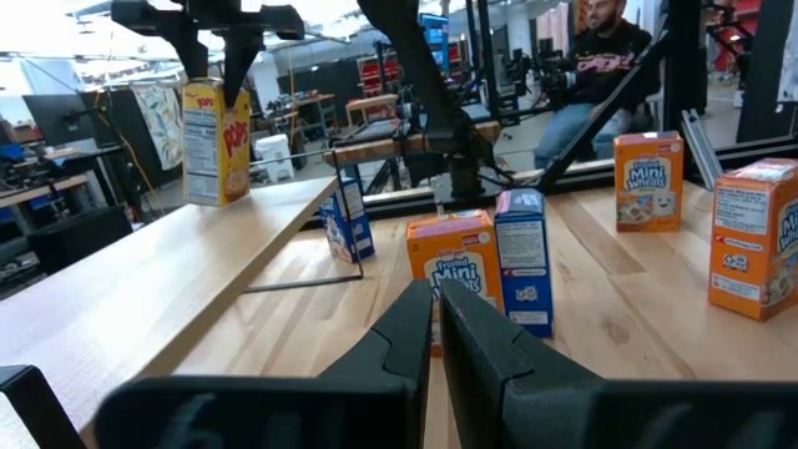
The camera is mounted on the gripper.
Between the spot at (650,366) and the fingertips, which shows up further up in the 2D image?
The fingertips
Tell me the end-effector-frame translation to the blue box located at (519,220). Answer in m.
right 0.087, down 0.053, forward 0.222
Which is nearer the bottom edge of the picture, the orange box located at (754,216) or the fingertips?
The fingertips
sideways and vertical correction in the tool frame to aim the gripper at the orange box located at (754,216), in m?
right 0.270, down 0.044
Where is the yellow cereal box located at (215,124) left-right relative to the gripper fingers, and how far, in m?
left 0.202
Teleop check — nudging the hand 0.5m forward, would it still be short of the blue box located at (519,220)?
No
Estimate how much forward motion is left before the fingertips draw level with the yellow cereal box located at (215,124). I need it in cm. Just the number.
32.4
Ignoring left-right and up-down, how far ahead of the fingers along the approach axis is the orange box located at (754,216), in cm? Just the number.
20.6
